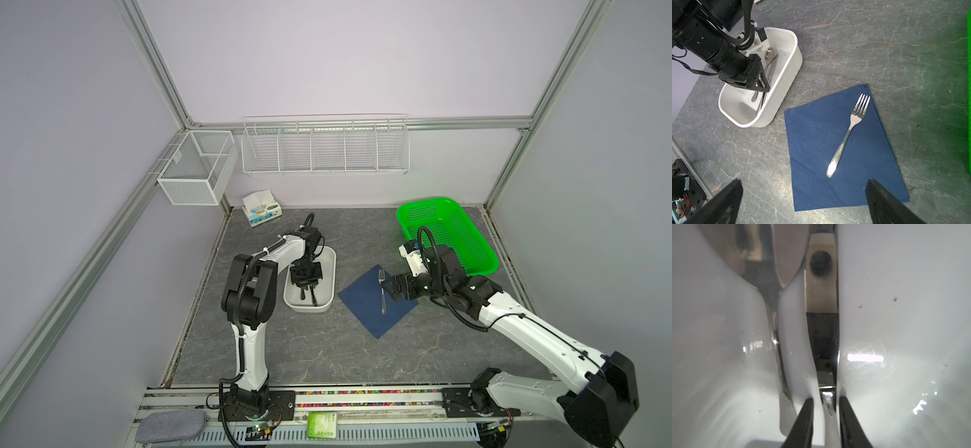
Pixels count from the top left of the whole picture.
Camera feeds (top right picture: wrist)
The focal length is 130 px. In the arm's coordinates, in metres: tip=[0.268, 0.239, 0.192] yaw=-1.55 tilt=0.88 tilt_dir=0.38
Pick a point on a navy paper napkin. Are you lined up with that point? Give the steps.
Navy paper napkin: pixel (816, 161)
Spot straight below the gripper: (838, 171)
Offset right in the picture ≈ -0.042 m
Offset up in the picture ≈ 0.016 m
Picture right, in the arm's axes = (cos(yaw), sin(yaw)) = (cos(-1.55), sin(-1.55)) = (0.021, -1.000)
Picture up, in the arm's axes = (-sin(yaw), cos(yaw)) = (1.000, 0.021)
Move = offset right · picture right + offset up · picture up = -0.042 · (0.021, -1.000) + 0.016 · (1.000, 0.021) = (0.015, 0.042) m
Goal = tip + move = (0.268, 0.239) + (0.015, 0.042) = (0.283, 0.281) m
Distance to move = √(0.015² + 0.042²) = 0.045 m
Lined up (within 0.02 m)? 0.045 ≥ 0.02, so no
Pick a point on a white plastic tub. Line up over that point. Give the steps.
White plastic tub: pixel (790, 77)
Spot straight below the gripper: (838, 171)
Offset right in the picture ≈ -0.094 m
Offset up in the picture ≈ 0.202 m
Picture right, in the arm's axes = (cos(yaw), sin(yaw)) = (cos(-1.55), sin(-1.55)) = (0.021, -1.000)
Picture up, in the arm's axes = (-sin(yaw), cos(yaw)) = (1.000, 0.021)
Move = offset right · picture right + offset up · picture up = -0.094 · (0.021, -1.000) + 0.202 · (1.000, 0.021) = (0.200, 0.098) m
Goal = tip + move = (0.268, 0.239) + (0.200, 0.098) = (0.468, 0.337) m
Distance to move = √(0.200² + 0.098²) = 0.223 m
Lined up before the move (within 0.02 m)? 0.223 ≥ 0.02, so no
